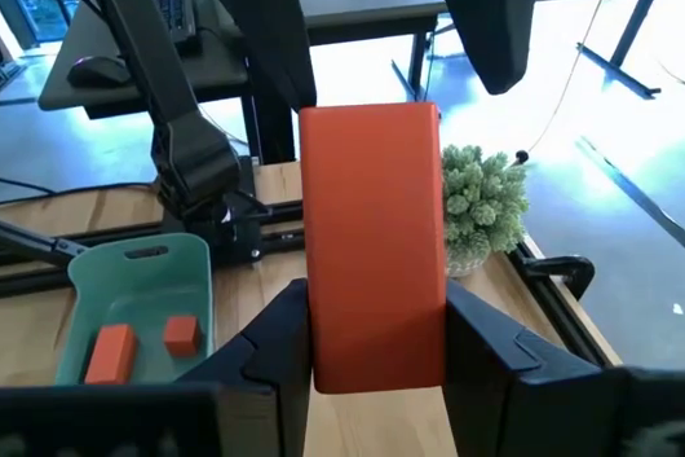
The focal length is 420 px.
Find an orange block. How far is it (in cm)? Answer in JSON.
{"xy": [116, 345], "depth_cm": 41.3}
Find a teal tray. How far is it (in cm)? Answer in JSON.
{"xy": [138, 277], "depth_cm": 47.7}
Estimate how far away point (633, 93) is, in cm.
257.5
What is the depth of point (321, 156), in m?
0.088
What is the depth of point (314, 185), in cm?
8.8
